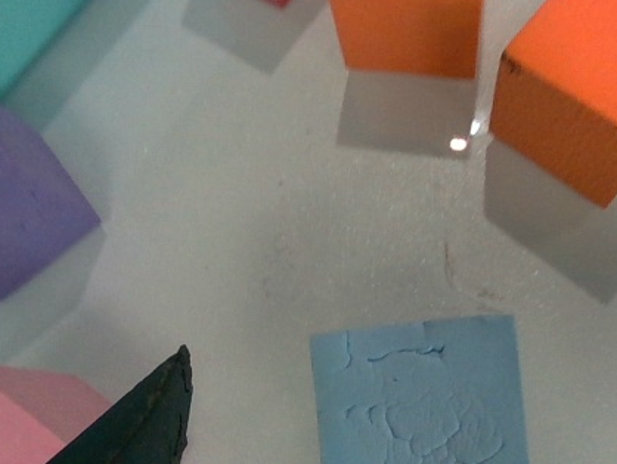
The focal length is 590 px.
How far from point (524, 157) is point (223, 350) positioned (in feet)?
0.48

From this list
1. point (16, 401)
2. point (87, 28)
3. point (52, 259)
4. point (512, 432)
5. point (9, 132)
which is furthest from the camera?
point (87, 28)

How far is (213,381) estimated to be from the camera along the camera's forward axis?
0.781ft

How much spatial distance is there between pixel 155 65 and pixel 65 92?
4.6 cm

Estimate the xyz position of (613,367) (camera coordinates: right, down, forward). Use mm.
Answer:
(113, 50, 208)

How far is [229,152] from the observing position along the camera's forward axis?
0.883 ft

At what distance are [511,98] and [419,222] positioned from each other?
0.06m

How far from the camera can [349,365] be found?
165 millimetres

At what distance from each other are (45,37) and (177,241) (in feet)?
0.42

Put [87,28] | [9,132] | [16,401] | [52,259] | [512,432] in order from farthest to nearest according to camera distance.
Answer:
[87,28], [52,259], [9,132], [16,401], [512,432]

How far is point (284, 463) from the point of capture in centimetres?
22.3

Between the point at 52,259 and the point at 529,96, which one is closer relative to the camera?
the point at 529,96

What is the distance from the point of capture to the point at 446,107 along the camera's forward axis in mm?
253

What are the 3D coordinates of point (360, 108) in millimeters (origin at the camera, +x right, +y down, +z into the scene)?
(24, -55, 262)

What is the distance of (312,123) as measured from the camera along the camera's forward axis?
0.870 ft

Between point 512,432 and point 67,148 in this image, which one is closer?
point 512,432

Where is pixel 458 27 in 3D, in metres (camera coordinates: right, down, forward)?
(0.057, -0.078, 0.219)

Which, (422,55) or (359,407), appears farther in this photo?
(422,55)

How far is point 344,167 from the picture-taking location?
25.5 centimetres

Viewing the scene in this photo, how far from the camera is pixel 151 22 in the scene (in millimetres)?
301

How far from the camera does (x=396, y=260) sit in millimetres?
237

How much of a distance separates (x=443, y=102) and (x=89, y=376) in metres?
0.19

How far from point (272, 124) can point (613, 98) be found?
14.6 cm
